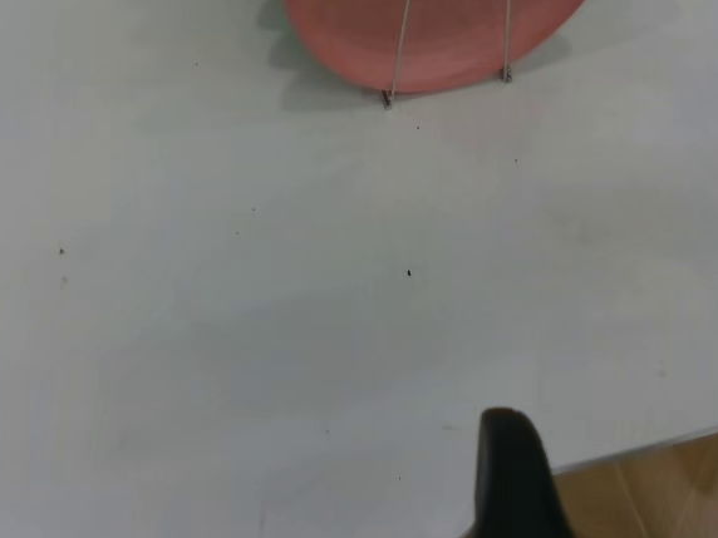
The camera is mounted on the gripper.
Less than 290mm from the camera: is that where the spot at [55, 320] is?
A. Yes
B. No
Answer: B.
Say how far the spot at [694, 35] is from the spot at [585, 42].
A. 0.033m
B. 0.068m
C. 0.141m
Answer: B.
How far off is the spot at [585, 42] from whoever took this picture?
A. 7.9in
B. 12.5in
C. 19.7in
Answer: C.
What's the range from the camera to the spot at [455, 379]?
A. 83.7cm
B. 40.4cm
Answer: B.
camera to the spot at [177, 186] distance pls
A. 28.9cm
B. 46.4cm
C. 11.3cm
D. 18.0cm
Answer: B.
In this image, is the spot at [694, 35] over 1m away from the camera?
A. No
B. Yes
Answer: A.
